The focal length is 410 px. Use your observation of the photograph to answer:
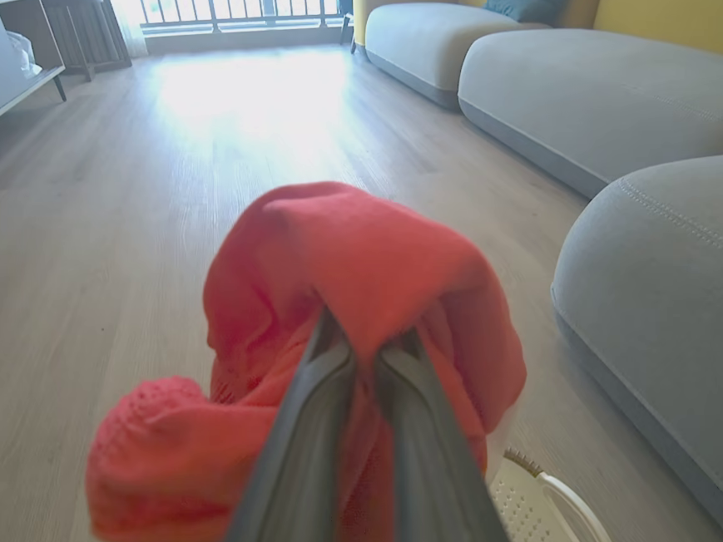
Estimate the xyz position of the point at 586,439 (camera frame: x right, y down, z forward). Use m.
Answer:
(0.330, 0.248, 0.592)

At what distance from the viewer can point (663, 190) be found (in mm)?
473

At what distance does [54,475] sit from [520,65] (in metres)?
1.45

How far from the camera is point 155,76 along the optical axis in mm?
2354

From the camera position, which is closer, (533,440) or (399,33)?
(533,440)

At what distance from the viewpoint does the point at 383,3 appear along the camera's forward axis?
233.6cm

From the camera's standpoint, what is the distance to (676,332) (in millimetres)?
444

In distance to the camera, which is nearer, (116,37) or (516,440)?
(516,440)

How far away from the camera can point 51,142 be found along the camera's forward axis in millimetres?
1559

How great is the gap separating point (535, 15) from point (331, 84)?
103.6 centimetres

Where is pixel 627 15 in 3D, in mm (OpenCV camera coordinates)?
(952, -916, 1348)

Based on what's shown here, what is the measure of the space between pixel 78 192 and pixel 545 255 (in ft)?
4.35

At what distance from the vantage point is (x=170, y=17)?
2.96 meters

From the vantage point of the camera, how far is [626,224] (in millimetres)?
495

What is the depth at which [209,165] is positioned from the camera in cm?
136.5

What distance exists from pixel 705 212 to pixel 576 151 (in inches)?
27.34

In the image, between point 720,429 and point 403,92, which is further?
point 403,92
